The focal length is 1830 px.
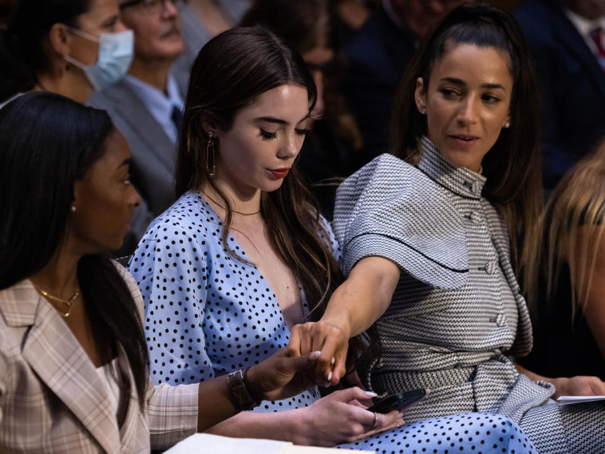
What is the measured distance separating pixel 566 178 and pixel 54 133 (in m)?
2.27

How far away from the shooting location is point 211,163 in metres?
3.51

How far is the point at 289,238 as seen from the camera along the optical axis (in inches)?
144

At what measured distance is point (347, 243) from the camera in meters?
3.57

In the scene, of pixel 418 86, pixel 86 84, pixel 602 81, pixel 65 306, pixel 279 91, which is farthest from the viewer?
pixel 602 81

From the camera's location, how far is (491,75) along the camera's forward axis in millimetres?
3872

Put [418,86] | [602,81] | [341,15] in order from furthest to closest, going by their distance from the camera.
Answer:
[341,15] > [602,81] > [418,86]

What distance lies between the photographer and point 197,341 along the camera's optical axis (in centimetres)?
319

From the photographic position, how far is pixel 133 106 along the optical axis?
21.2ft

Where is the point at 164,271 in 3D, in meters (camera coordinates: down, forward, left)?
(0.08, 3.18, 0.24)

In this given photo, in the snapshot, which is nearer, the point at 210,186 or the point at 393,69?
the point at 210,186

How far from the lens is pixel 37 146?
2.55 metres

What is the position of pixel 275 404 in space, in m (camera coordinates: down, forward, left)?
(0.33, 3.40, 0.05)

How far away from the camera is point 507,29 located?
13.2ft

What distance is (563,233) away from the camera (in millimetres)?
4371

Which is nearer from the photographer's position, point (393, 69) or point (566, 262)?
point (566, 262)

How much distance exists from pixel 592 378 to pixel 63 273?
1.60 meters

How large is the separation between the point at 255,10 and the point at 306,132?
341 centimetres

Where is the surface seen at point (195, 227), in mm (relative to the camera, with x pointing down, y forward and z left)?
(0, 3296, 192)

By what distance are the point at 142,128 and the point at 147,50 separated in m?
0.66

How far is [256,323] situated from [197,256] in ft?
0.56

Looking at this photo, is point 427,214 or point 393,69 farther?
point 393,69

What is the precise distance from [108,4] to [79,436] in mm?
3804
